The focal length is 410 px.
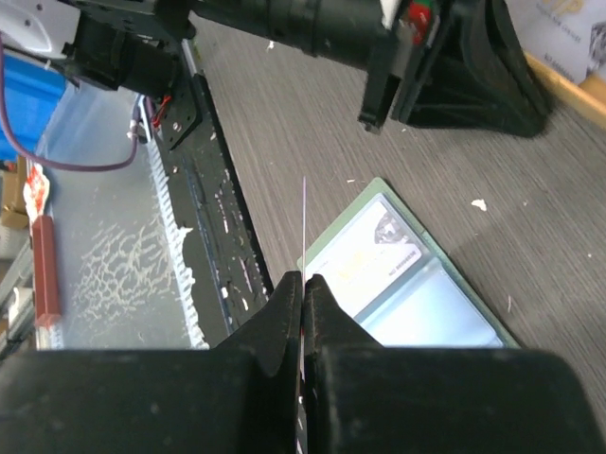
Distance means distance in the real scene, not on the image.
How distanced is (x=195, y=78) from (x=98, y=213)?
288mm

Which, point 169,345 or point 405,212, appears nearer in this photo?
point 405,212

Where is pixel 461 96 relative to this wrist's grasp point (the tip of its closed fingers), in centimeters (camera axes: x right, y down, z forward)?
(8.7, -9.2, 7.3)

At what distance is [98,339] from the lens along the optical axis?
0.591 m

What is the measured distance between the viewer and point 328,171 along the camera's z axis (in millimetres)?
351

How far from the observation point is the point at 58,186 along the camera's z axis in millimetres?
790

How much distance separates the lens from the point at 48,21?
389mm

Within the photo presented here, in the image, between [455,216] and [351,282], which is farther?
[351,282]

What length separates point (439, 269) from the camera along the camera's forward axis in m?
0.265

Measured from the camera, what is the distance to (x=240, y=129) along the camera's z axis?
0.442 meters

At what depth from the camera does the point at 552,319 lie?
22.7cm

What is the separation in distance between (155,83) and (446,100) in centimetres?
40.0

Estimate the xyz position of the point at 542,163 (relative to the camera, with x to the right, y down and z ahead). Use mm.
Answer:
(143, -38, 241)

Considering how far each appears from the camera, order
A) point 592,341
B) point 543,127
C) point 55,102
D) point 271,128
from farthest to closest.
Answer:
point 55,102 > point 271,128 > point 543,127 > point 592,341

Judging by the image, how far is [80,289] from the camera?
65.3 cm

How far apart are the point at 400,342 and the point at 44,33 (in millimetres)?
423

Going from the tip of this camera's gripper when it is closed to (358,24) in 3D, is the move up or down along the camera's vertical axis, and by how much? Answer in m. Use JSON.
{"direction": "up", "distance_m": 0.115}

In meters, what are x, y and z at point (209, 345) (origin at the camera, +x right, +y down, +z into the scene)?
(-0.095, 0.122, 0.418)

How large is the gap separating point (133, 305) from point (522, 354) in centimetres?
56.5

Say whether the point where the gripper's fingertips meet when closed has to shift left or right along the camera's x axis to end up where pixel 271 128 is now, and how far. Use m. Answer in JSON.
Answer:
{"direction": "left", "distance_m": 0.031}

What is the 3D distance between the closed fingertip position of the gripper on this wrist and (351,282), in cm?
16.4

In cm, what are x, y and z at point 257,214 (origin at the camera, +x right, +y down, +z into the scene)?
(-4.5, -1.2, 40.5)

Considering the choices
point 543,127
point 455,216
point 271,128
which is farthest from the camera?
point 271,128

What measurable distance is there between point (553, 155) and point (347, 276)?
15.7 centimetres

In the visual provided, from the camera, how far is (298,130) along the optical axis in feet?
1.250

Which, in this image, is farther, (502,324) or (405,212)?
(405,212)

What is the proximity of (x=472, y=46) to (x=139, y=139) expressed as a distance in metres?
0.509
